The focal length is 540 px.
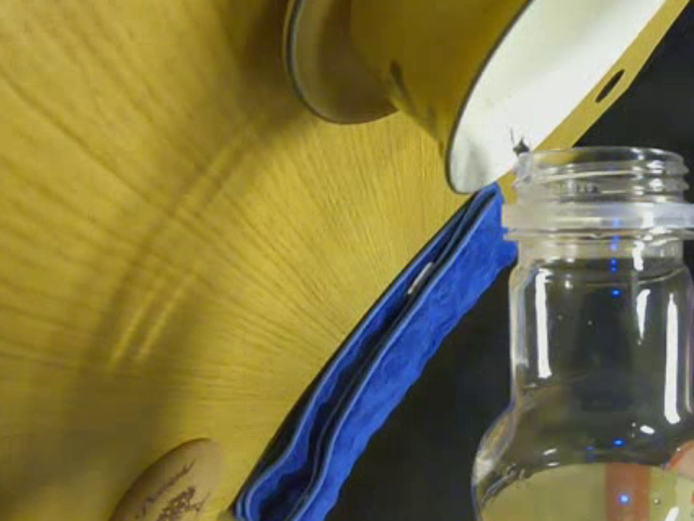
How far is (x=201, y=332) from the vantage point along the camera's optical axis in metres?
0.177

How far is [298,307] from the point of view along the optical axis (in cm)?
23.7

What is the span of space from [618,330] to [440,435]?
51.7 centimetres

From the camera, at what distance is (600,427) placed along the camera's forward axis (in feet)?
0.249

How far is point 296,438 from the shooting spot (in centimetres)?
29.1

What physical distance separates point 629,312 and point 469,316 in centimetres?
54.0

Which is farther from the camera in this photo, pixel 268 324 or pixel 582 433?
pixel 268 324

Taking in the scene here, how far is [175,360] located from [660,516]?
0.502 ft

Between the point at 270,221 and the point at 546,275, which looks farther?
the point at 270,221

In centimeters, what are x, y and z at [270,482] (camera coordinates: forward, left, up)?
(28.8, 5.8, -14.0)

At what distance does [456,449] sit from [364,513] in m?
0.140

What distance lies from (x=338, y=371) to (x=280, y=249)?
14.6cm

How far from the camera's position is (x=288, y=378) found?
0.906ft

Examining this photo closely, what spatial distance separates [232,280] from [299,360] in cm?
11.5

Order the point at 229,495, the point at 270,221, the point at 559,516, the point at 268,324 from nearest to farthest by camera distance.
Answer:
the point at 559,516, the point at 270,221, the point at 268,324, the point at 229,495

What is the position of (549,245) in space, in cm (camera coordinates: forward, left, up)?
(8.5, -3.5, 0.3)

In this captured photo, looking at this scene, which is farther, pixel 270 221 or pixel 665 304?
pixel 270 221

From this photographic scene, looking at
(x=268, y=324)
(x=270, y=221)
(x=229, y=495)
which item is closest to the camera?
(x=270, y=221)

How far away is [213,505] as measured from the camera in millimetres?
262

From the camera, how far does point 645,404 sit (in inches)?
2.92

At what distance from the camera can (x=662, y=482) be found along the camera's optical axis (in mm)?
68

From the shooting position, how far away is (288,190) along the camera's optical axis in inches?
6.69

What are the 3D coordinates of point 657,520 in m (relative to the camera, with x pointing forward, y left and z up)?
(0.065, -0.048, -0.050)
